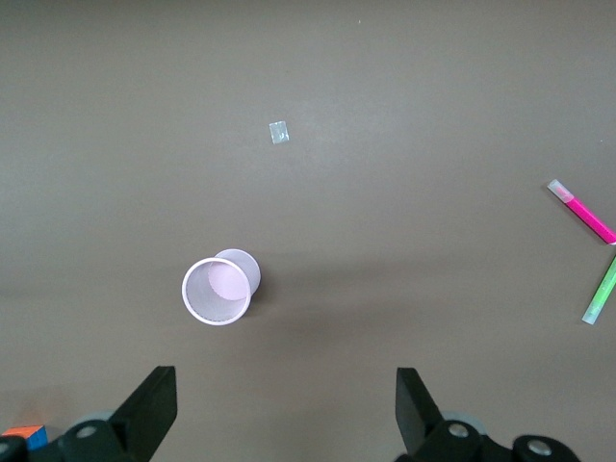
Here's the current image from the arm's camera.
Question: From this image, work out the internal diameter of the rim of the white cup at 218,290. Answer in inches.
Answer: 3.1

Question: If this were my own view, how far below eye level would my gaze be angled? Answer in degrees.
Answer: 81

